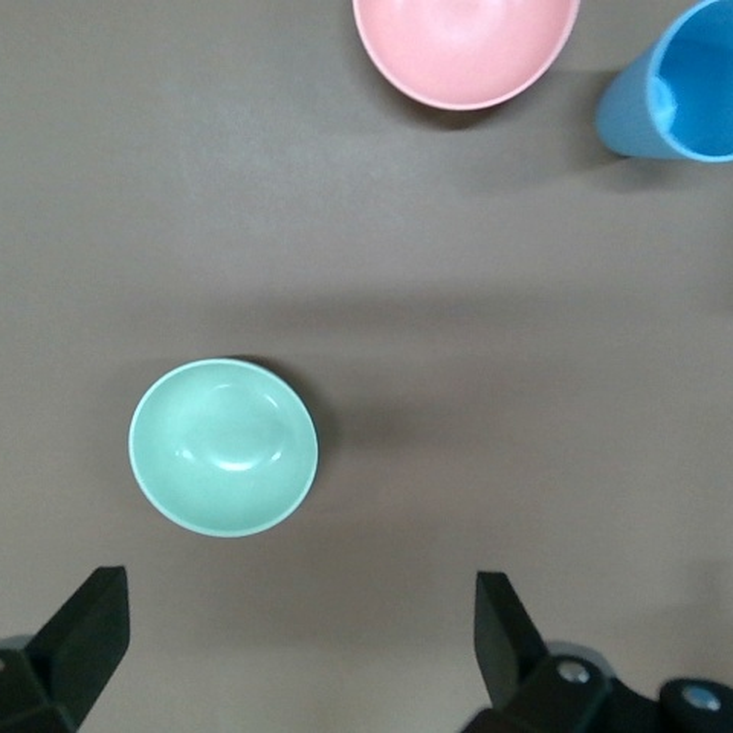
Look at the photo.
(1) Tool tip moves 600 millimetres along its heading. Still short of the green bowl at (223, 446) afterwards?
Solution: No
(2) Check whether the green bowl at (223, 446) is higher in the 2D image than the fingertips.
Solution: Yes
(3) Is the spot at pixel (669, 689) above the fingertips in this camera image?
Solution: No
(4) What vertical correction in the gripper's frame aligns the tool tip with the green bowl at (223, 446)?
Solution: 38 millimetres down
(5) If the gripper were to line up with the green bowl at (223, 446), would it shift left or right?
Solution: left
